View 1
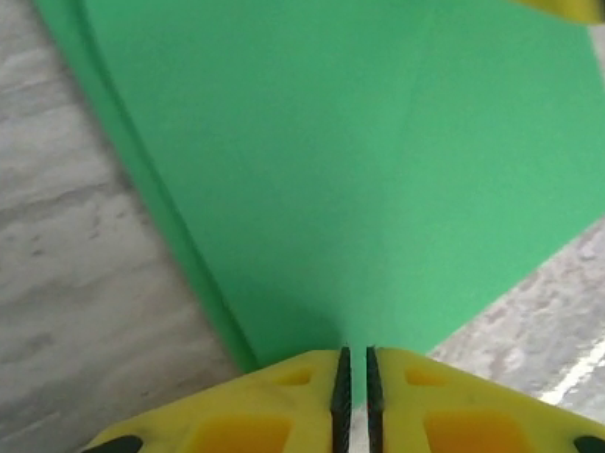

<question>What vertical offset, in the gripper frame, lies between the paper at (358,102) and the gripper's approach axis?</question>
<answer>0.039 metres up.</answer>
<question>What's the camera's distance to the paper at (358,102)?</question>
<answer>0.098 metres.</answer>
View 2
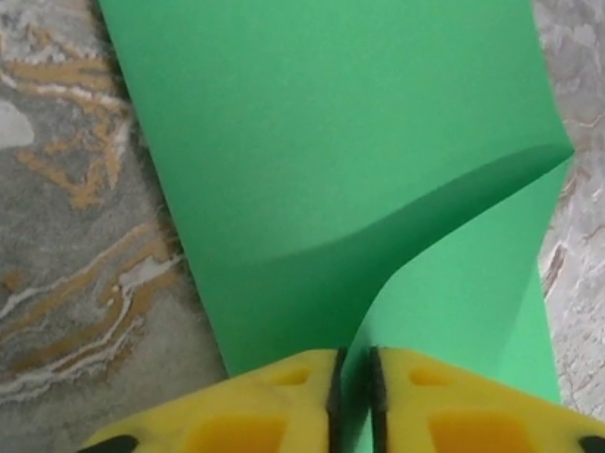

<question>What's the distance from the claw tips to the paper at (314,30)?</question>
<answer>0.063 metres.</answer>
